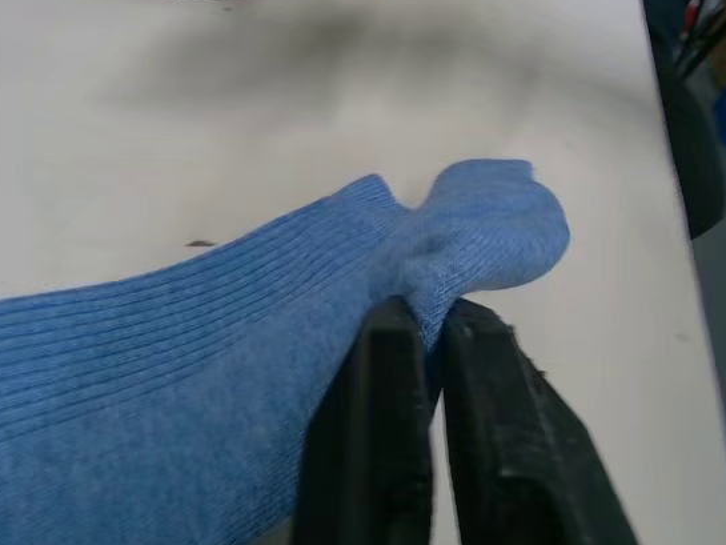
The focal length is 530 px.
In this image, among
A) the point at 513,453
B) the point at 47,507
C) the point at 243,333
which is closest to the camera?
the point at 513,453

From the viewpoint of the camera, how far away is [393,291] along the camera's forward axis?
9.4cm

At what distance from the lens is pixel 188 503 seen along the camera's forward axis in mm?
101

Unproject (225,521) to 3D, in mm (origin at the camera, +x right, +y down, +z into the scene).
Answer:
(-26, 46, 99)

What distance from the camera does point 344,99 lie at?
0.218 m

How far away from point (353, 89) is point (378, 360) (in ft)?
0.581

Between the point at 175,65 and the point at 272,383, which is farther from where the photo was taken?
the point at 175,65

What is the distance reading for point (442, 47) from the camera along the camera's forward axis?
26.5 centimetres

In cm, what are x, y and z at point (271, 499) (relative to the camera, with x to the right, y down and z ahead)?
(-1.7, 4.3, 10.1)

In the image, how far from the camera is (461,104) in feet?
0.775

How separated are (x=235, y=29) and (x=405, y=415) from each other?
22.2cm

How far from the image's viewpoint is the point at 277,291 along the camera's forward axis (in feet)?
0.474

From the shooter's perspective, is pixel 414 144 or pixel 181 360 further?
pixel 414 144

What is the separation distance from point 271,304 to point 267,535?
2.28 inches

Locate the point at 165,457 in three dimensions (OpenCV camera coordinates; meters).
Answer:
(-0.039, 0.037, 0.107)

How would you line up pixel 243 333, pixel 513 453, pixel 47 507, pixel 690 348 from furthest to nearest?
pixel 690 348, pixel 243 333, pixel 47 507, pixel 513 453

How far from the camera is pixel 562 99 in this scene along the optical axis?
0.854ft

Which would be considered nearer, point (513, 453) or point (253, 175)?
point (513, 453)

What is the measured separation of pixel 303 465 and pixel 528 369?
33 millimetres

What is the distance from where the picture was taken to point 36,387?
115mm

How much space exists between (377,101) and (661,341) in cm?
14.2

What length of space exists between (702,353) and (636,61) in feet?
0.687

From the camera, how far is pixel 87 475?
104 millimetres
